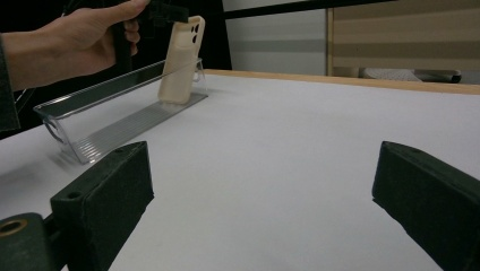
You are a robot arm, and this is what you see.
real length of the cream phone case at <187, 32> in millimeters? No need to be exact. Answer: 149
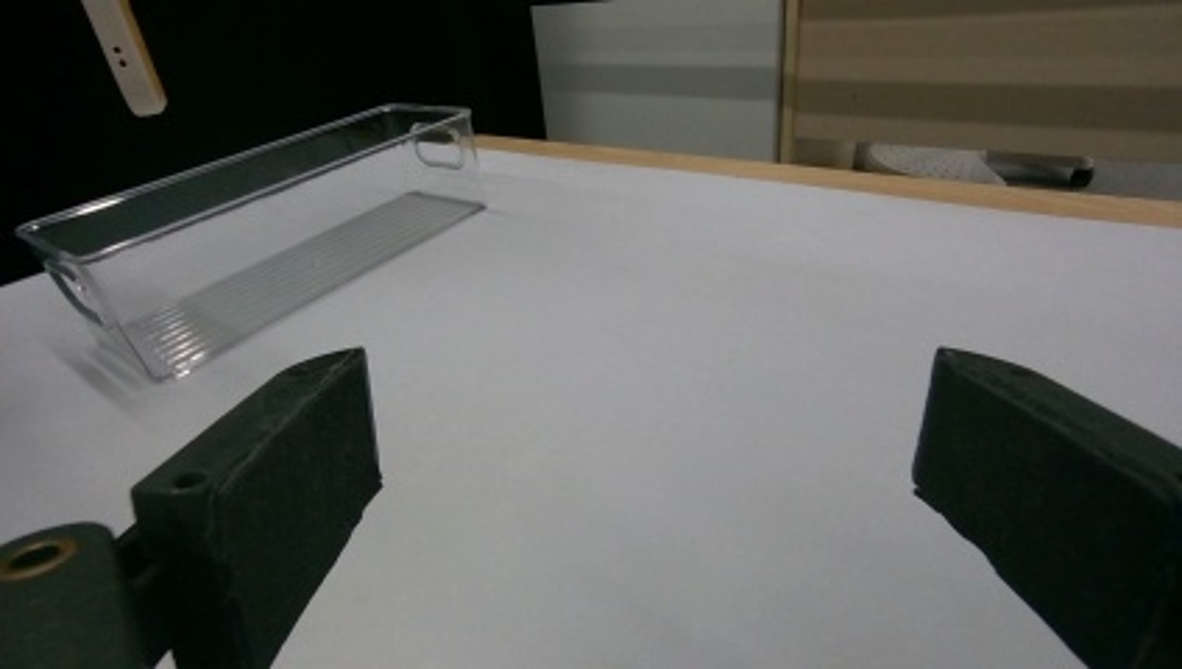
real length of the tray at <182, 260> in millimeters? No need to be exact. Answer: 258
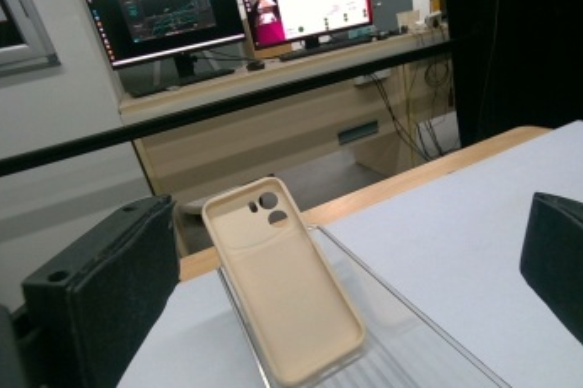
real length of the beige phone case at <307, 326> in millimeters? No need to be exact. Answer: 171
